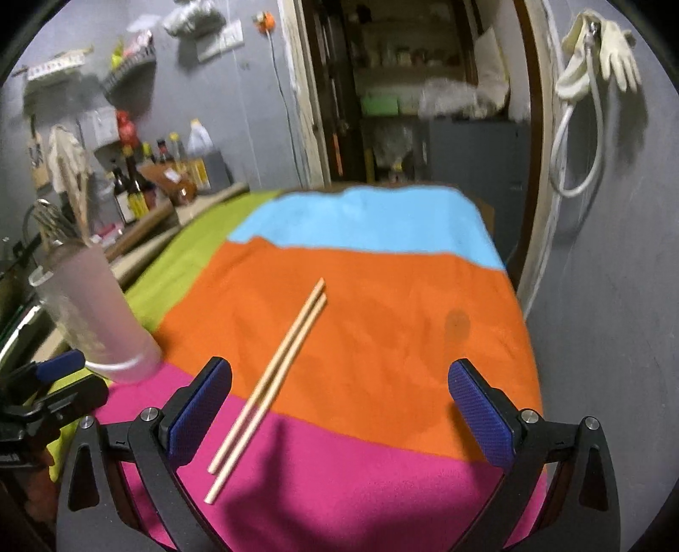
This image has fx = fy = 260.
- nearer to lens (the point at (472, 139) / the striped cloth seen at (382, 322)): the striped cloth seen at (382, 322)
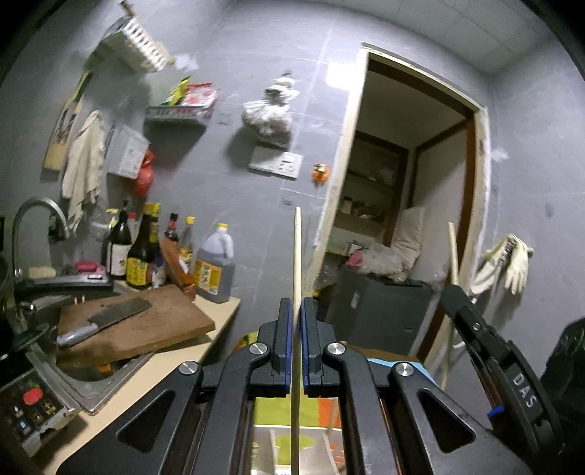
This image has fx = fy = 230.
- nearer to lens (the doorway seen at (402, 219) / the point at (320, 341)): the point at (320, 341)
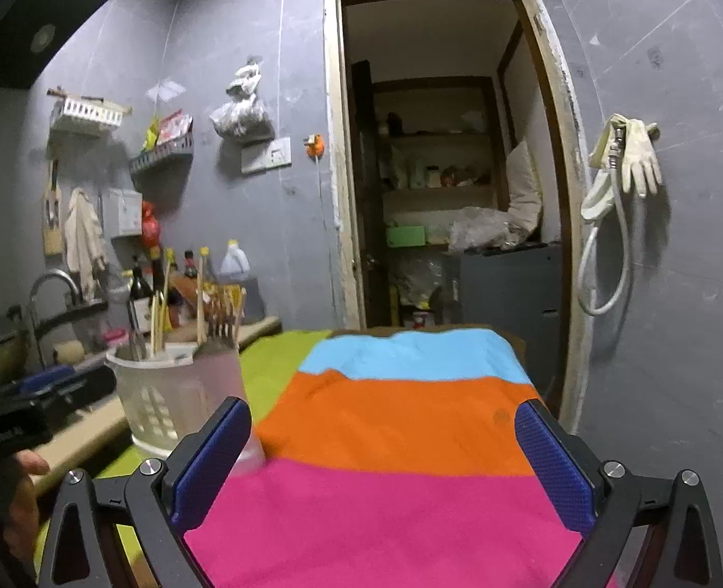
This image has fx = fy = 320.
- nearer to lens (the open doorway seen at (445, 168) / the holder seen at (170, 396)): the holder
